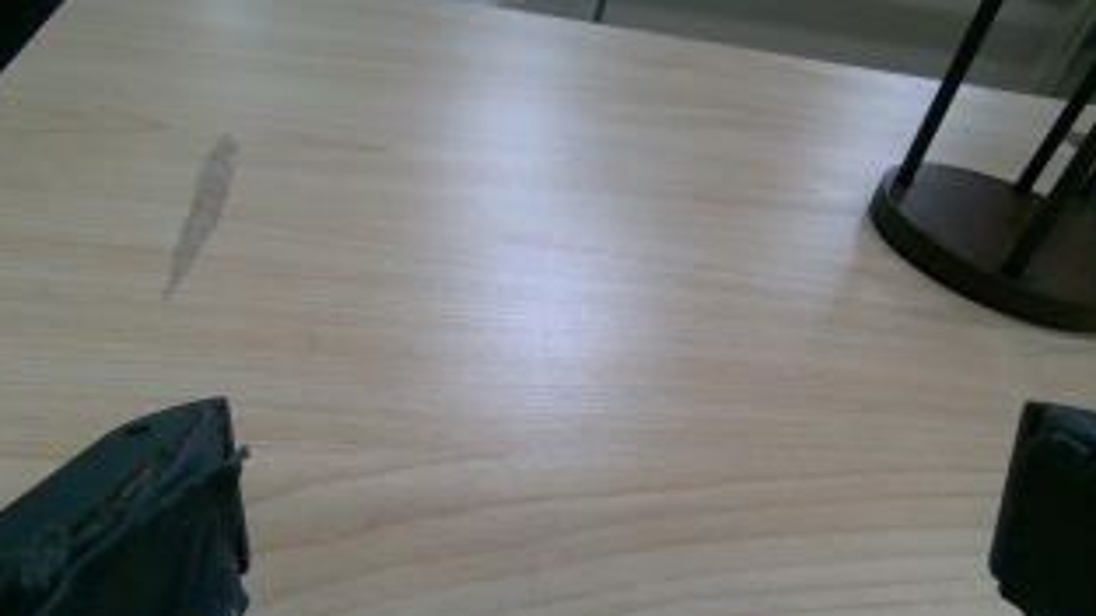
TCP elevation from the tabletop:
4.2 cm
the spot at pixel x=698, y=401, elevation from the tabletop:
0.0 cm
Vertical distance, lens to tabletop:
12.1 cm
